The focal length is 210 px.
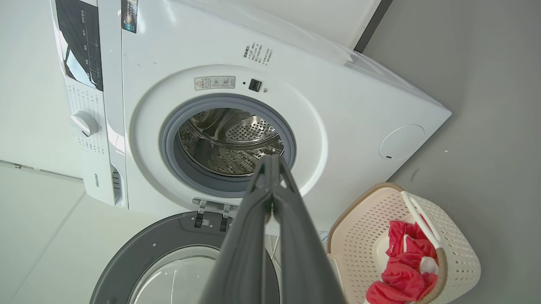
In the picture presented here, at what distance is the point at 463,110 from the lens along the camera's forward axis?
490 mm

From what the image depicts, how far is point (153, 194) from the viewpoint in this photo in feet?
1.987

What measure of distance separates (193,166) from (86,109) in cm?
28.9

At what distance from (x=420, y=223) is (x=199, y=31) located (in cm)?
51.0

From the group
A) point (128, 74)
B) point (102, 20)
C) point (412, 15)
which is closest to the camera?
point (102, 20)

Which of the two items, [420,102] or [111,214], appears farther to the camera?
[111,214]

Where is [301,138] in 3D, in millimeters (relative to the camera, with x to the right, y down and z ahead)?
(83, -30, 523)

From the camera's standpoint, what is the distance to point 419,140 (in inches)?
20.79

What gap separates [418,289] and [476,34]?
2.008 ft

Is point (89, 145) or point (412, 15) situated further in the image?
point (412, 15)

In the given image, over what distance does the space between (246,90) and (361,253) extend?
22.42 inches

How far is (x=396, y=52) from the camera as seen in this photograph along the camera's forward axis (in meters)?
0.751

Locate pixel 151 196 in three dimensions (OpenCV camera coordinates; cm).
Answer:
(-34.5, 13.4, 61.2)

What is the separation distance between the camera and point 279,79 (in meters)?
0.416

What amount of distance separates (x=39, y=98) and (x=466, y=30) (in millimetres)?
1763

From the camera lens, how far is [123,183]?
0.577m

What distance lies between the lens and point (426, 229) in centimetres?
35.2

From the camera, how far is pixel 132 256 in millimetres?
532

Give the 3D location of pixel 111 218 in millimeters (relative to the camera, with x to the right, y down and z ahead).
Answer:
(-937, 408, 1227)

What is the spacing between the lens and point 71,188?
1290 mm

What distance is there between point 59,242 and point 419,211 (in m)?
1.588

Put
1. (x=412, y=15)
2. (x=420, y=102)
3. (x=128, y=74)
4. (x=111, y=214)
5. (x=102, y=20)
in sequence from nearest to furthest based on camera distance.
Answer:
(x=102, y=20), (x=128, y=74), (x=420, y=102), (x=412, y=15), (x=111, y=214)

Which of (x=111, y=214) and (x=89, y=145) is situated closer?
(x=89, y=145)
